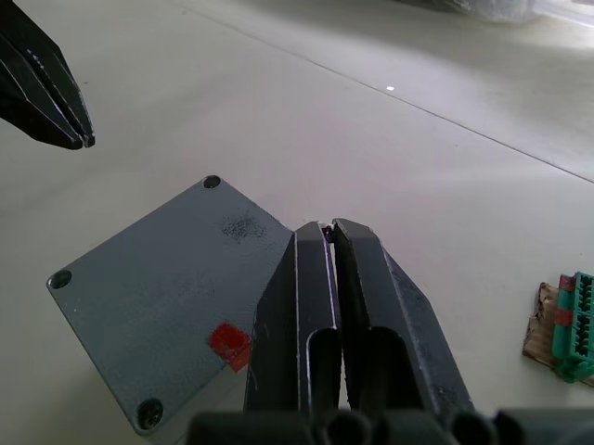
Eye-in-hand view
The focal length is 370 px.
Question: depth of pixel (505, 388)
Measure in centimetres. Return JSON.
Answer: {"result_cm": 14.4}

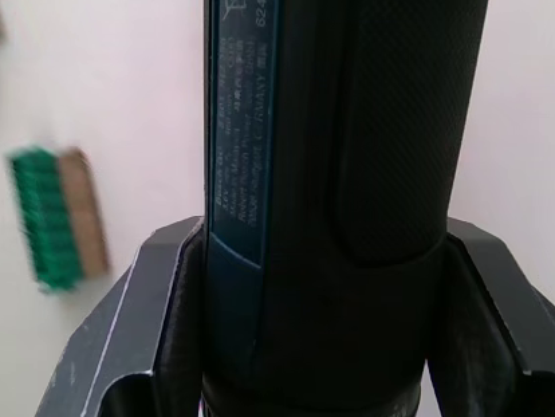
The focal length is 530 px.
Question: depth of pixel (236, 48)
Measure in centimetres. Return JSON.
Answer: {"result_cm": 6.1}

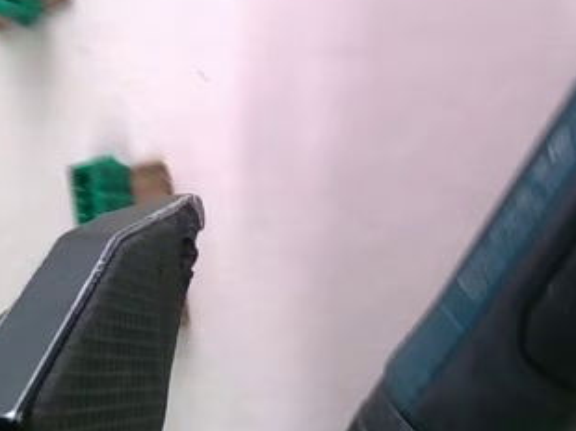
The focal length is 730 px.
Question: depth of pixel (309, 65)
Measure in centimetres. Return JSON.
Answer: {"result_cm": 19.9}

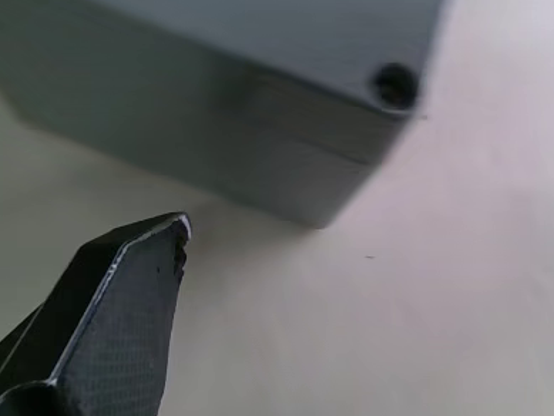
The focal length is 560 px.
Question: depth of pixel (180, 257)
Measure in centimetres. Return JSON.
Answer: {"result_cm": 10.9}

